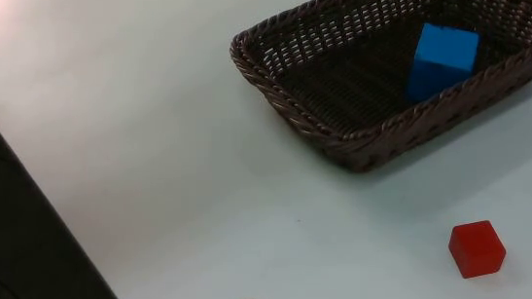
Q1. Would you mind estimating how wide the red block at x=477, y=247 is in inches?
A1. 1.5 in

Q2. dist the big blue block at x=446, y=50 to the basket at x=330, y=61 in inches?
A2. 5.0 in

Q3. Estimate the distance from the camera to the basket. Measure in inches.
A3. 23.8 in

